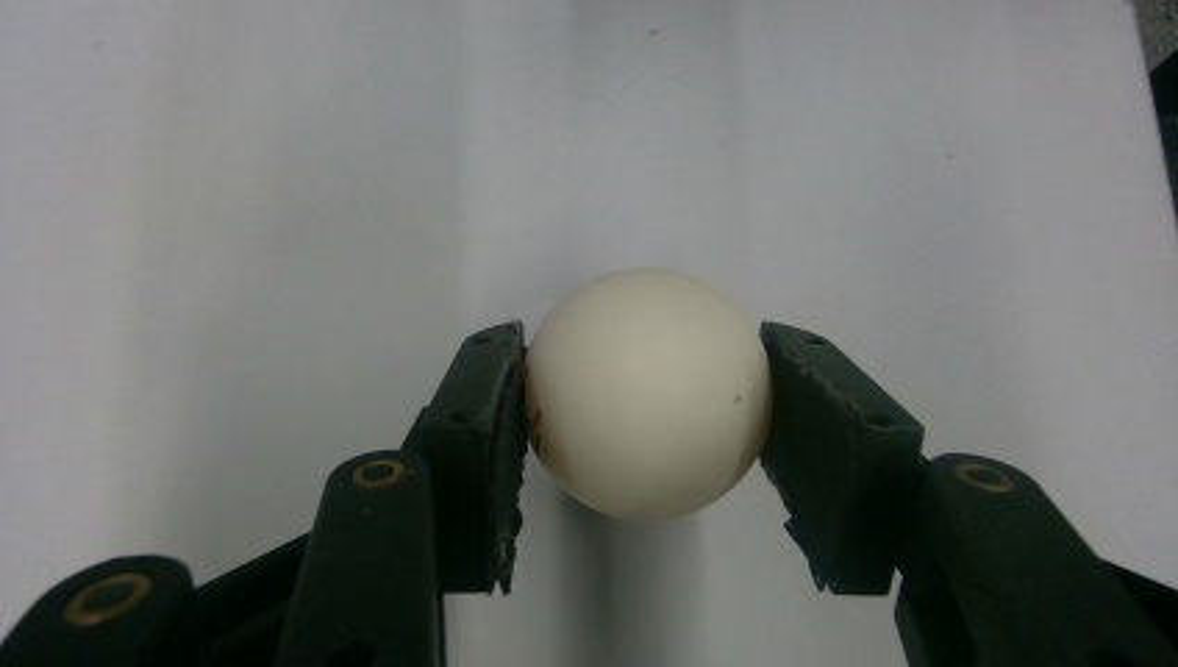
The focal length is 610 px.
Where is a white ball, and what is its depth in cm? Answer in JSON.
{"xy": [648, 365], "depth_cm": 7.6}
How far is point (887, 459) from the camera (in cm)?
6.7
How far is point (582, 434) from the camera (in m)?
0.076
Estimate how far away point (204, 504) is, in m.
0.137
